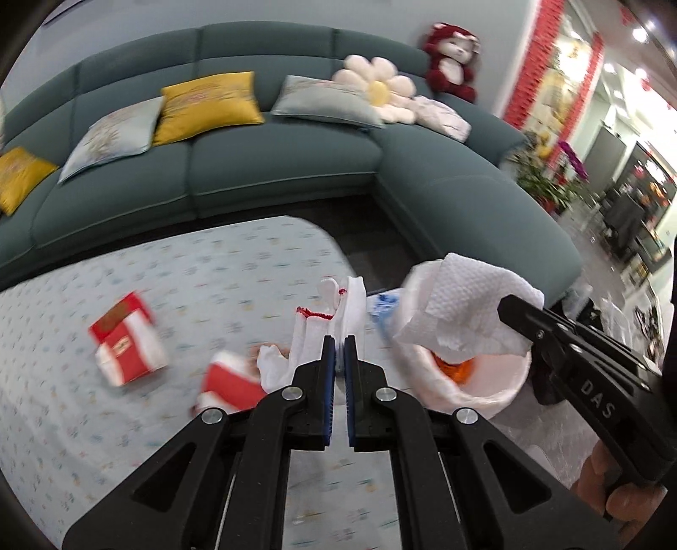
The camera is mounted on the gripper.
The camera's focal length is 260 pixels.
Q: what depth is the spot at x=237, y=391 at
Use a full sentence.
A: The photo places the spot at x=237, y=391 at a depth of 8.9 in.
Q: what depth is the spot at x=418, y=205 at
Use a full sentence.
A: The photo places the spot at x=418, y=205 at a depth of 30.4 in.
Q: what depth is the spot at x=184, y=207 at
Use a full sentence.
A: The photo places the spot at x=184, y=207 at a depth of 28.1 in.
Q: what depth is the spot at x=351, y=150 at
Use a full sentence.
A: The photo places the spot at x=351, y=150 at a depth of 34.1 in.
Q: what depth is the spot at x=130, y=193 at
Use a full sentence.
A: The photo places the spot at x=130, y=193 at a depth of 22.9 in.
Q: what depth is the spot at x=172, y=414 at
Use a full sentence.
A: The photo places the spot at x=172, y=414 at a depth of 8.8 in.
